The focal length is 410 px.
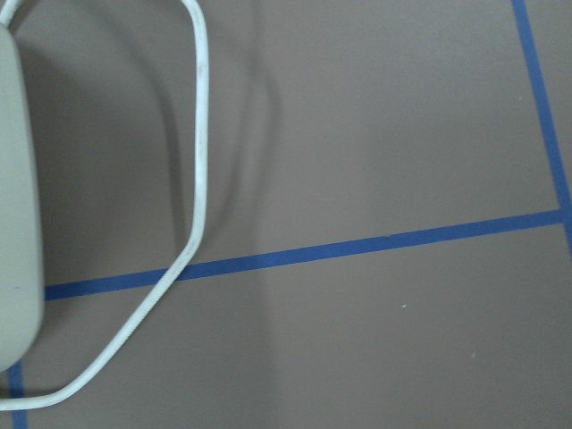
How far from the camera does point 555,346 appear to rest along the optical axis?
0.970 feet

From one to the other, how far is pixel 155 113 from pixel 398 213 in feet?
0.631

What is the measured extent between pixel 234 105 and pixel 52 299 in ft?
0.624

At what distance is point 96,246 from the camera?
0.296 metres

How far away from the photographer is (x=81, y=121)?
0.996ft

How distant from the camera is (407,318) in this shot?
0.971ft

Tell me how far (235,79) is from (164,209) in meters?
0.109

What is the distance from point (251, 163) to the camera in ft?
0.994

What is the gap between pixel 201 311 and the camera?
29.4 centimetres

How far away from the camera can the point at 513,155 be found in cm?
30.6

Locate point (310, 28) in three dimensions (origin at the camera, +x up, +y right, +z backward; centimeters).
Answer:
(14.2, 1.9, -31.2)

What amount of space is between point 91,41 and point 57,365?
0.775ft

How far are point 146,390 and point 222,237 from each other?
0.118 metres

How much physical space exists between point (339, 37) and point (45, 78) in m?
0.221

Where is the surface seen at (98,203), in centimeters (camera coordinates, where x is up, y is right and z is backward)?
(0.9, -13.5, -29.9)

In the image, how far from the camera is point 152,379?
290 mm

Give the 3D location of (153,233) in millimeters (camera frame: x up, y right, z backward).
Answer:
(-13, -95, -298)

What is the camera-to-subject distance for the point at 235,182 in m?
0.302
